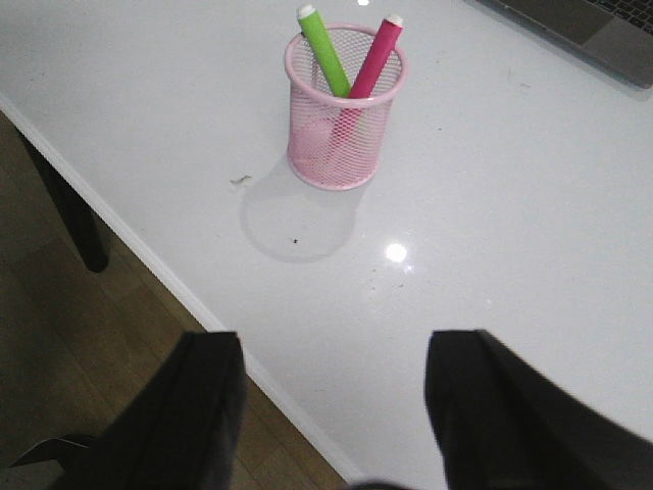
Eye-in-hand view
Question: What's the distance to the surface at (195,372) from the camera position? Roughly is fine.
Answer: 4 inches.

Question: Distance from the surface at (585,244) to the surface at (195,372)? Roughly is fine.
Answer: 16 inches.

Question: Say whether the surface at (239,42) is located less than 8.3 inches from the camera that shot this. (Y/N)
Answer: N.

